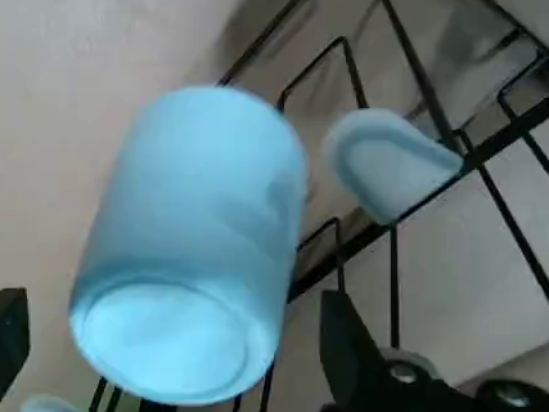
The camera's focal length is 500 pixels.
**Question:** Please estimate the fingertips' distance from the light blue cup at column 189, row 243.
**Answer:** Roughly 3.9cm

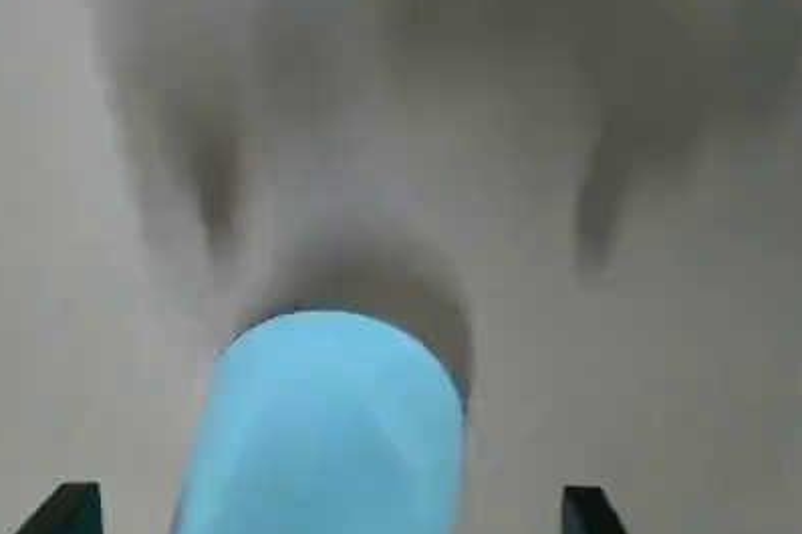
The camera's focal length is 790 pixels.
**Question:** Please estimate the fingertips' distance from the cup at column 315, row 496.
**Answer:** Roughly 0.5cm

